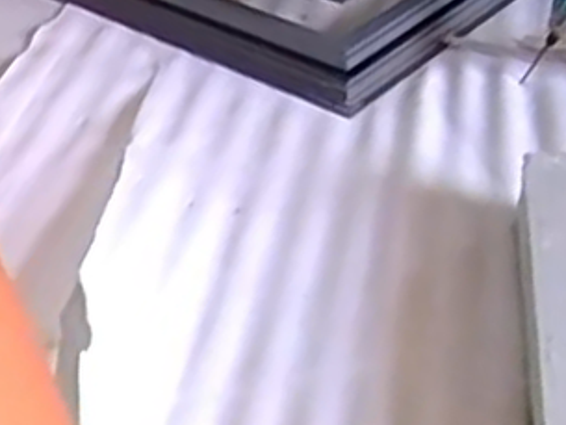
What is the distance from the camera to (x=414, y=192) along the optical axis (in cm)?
134.3

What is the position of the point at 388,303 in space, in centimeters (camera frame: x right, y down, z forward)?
(11.4, 9.8, 123.7)

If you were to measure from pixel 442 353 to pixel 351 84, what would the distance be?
0.479 meters

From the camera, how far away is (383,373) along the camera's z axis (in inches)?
46.14

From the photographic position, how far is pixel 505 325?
3.812ft

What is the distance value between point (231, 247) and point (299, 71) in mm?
305

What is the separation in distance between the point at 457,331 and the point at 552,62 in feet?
1.794

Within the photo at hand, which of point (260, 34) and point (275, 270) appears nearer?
point (275, 270)

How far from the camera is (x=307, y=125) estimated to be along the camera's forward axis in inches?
59.64

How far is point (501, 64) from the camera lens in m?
1.577

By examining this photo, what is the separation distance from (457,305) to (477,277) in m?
0.043

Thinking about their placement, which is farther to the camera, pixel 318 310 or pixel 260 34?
pixel 260 34

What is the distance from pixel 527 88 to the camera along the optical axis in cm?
153.7

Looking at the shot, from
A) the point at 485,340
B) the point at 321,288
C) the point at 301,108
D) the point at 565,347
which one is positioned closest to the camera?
the point at 565,347

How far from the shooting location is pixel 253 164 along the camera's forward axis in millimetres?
1497

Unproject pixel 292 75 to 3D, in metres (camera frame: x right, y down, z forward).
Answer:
(0.013, -0.188, 1.570)

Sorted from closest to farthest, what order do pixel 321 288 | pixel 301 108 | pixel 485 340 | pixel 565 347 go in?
pixel 565 347
pixel 485 340
pixel 321 288
pixel 301 108

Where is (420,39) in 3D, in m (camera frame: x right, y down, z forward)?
(0.192, -0.241, 1.596)

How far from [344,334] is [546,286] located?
9.53 inches

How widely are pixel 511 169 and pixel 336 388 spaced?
0.422 m

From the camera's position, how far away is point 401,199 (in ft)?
4.399

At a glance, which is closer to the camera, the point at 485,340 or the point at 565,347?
the point at 565,347

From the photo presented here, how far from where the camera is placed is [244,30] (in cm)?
164.0
